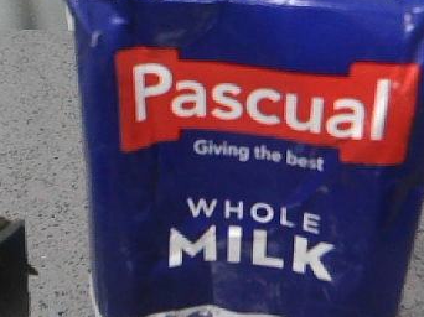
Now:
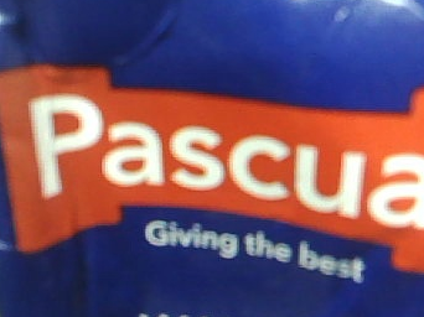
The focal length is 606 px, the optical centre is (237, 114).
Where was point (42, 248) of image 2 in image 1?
moved
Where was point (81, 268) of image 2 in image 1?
moved
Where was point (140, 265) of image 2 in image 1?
moved
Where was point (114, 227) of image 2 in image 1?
moved
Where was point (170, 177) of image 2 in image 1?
moved
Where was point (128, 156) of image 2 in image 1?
moved
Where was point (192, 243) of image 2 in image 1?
moved
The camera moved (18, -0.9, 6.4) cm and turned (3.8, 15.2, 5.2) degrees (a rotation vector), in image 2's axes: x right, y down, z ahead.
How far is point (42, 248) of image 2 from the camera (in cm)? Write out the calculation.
Same point in image 1: it moved, so can't triangulate
Depth by eye ≈ 6.4 cm
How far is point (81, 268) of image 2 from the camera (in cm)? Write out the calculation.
Same point in image 1: it moved, so can't triangulate
Depth by eye ≈ 6.6 cm
